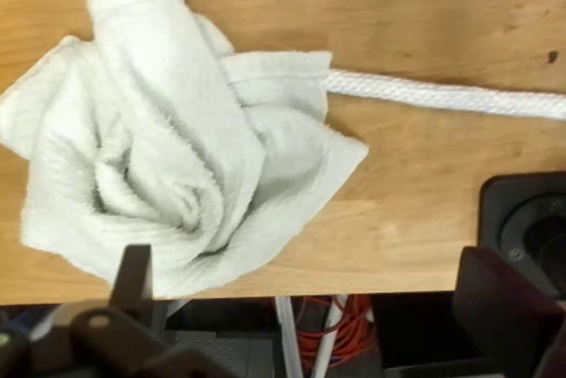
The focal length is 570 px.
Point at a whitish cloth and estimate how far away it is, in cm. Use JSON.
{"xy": [173, 130], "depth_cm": 32.5}
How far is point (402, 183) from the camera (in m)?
0.359
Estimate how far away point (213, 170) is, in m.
0.341
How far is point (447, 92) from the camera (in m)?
0.325
